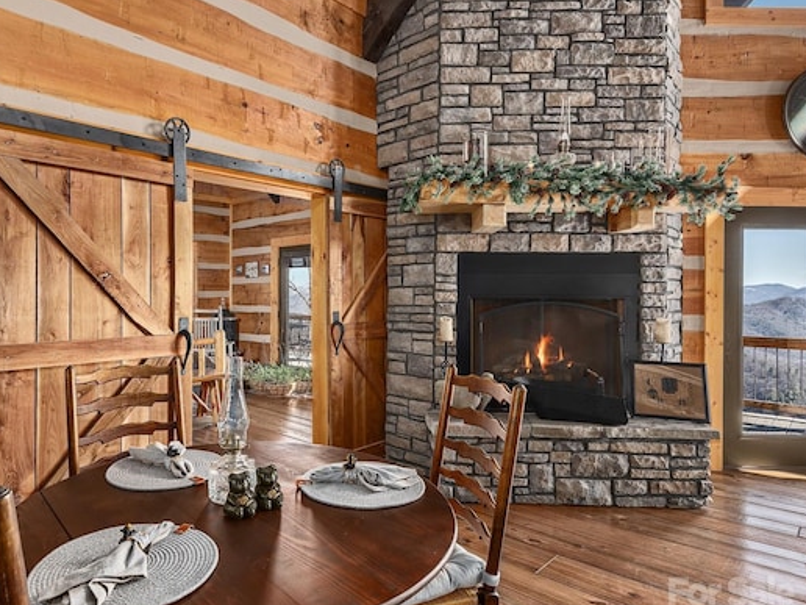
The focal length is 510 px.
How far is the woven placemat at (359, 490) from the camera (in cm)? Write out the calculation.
Endpoints: (298, 485), (425, 485)
Actual size ≈ 34.5 cm
Size in pixels = 425 - 298 = 127 px
Distance = focal length × actual size / size in pixels = 510 × 34.5 / 127 = 138.5 cm
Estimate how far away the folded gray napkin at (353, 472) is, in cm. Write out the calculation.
Endpoints: (315, 467), (421, 480)
Actual size ≈ 30.9 cm
Size in pixels = √((421 - 315)² + (480 - 467)²) = 107 px
Distance = focal length × actual size / size in pixels = 510 × 30.9 / 107 = 147.3 cm
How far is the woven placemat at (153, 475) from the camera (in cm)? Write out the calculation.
Endpoints: (104, 475), (219, 461)
Actual size ≈ 35.0 cm
Size in pixels = √((219 - 104)² + (475 - 461)²) = 116 px
Distance = focal length × actual size / size in pixels = 510 × 35.0 / 116 = 153.9 cm
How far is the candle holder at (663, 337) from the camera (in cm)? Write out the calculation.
Endpoints: (662, 317), (662, 361)
Actual size ≈ 28.1 cm
Size in pixels = 361 - 317 = 44 px
Distance = focal length × actual size / size in pixels = 510 × 28.1 / 44 = 325.7 cm
